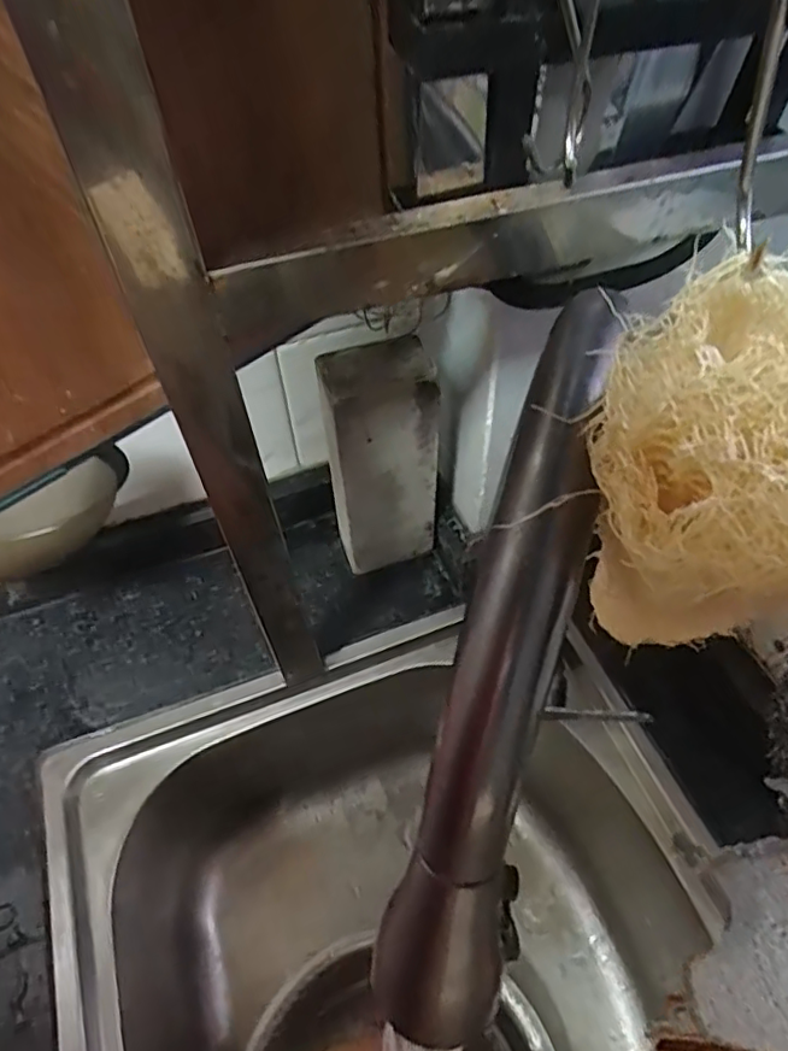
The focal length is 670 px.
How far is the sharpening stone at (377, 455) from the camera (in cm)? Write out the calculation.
Endpoints: (374, 341), (403, 562)
Physical size ≈ 16.5 cm
Size in pixels = √((403 − 374)² + (562 − 341)²) = 223 px
Distance from the camera = focal length × physical size / size in pixels = 670 × 16.5 / 223 = 49.6 cm
